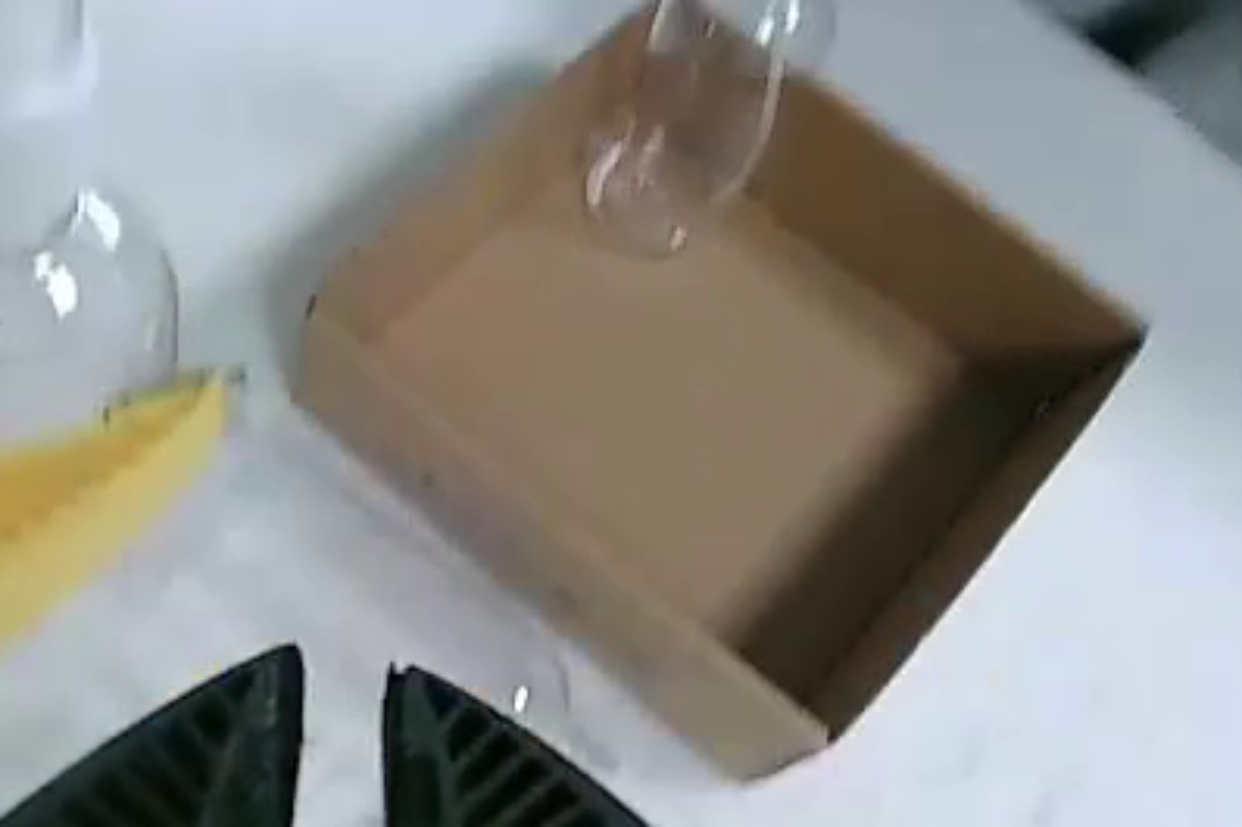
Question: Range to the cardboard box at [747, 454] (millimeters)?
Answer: 392

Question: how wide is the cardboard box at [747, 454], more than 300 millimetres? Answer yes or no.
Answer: No

